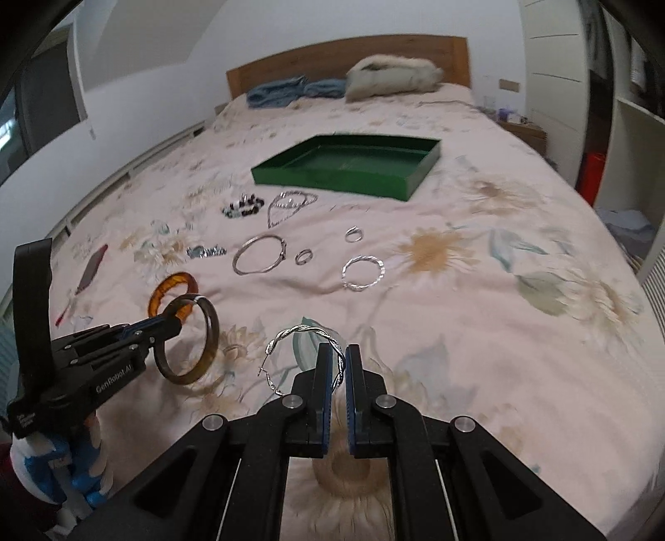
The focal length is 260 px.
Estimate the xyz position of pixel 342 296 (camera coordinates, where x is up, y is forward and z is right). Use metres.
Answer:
(-0.011, 0.224, 0.003)

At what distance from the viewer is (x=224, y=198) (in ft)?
1.402

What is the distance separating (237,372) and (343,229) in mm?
191

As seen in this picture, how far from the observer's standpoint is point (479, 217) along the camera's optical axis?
0.267m

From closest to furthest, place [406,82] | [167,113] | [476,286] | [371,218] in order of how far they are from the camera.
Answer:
1. [476,286]
2. [371,218]
3. [406,82]
4. [167,113]

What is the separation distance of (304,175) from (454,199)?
22.7 cm

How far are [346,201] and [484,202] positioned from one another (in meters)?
0.189

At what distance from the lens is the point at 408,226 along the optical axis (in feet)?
0.900

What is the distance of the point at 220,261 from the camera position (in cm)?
29.5

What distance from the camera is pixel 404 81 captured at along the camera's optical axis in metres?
1.007

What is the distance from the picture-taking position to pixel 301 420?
6.7 centimetres

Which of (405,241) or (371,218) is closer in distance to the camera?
(405,241)

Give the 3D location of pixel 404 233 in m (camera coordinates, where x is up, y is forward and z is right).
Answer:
(0.054, 0.266, 0.071)

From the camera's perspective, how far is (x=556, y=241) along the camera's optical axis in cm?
21.4

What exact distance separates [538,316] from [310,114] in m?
1.254

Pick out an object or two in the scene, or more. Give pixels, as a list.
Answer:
- twisted silver hoop earring [299, 328]

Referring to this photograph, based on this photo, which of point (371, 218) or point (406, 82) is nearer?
point (371, 218)

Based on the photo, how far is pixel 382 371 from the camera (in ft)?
0.554
